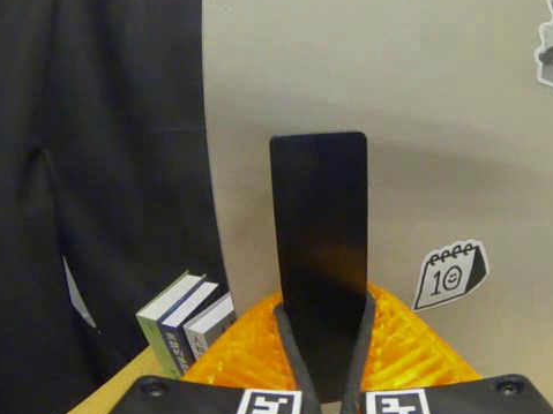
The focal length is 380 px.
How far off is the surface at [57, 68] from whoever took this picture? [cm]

77.1 centimeters

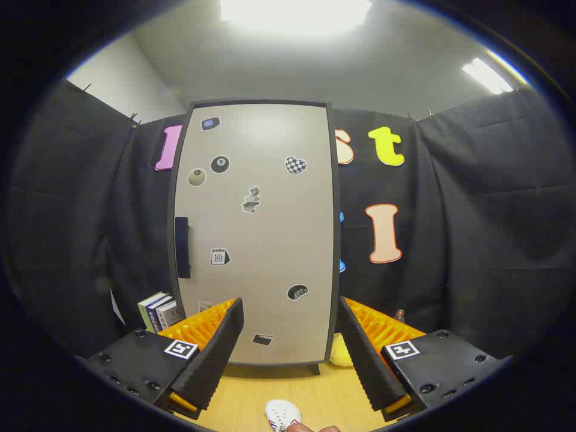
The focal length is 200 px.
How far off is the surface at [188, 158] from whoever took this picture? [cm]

35.3 centimeters

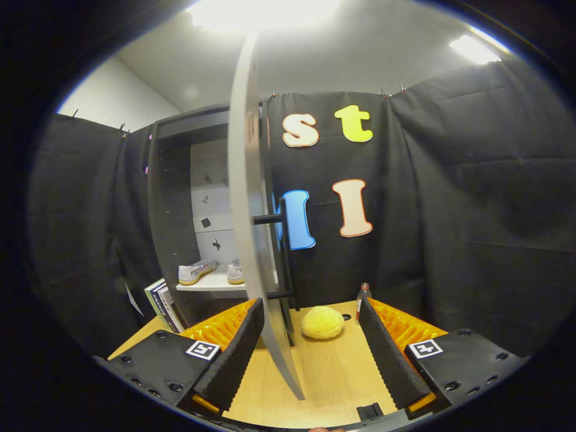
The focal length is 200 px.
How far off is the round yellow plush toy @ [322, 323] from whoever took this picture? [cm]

58.9 centimeters

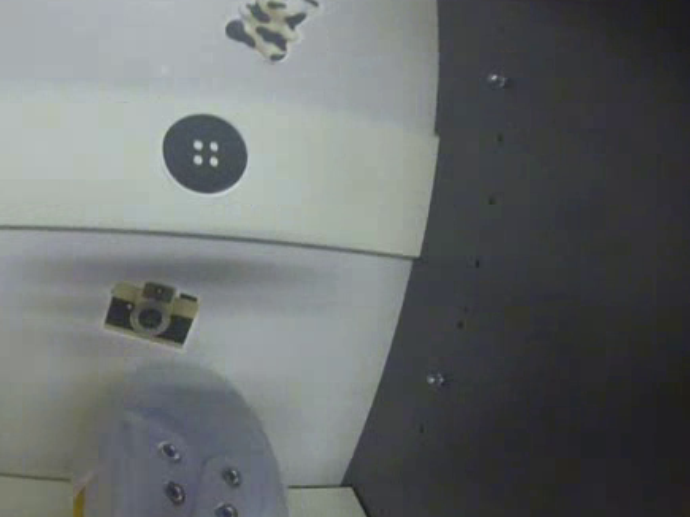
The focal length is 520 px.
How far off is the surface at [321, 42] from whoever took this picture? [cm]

21.6 centimeters

